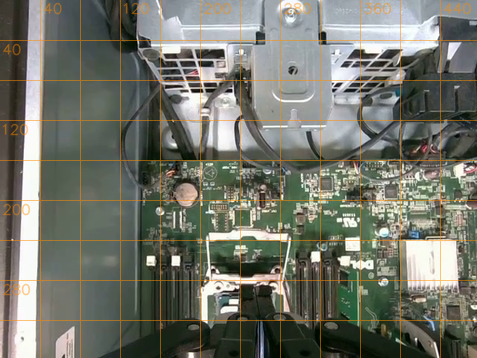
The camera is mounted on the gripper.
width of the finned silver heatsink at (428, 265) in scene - 47 millimeters
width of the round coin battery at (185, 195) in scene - 21 millimeters
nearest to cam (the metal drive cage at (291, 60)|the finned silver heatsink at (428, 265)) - The metal drive cage
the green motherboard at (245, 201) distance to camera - 260 millimeters
